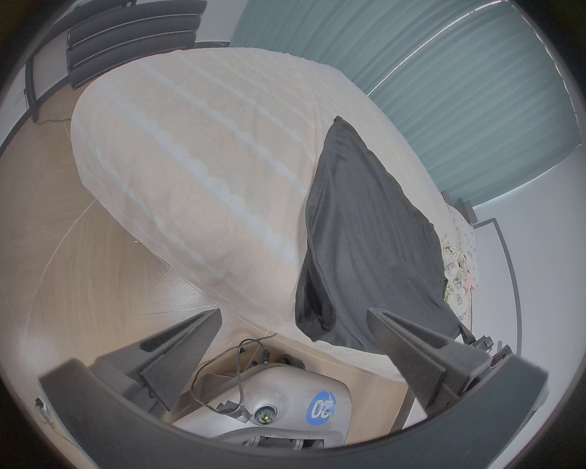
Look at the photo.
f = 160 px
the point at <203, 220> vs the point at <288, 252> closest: point at <203, 220>
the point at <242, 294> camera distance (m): 0.16
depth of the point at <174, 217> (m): 0.13
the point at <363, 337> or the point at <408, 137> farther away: point at <408, 137>
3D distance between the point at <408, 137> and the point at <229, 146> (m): 1.77
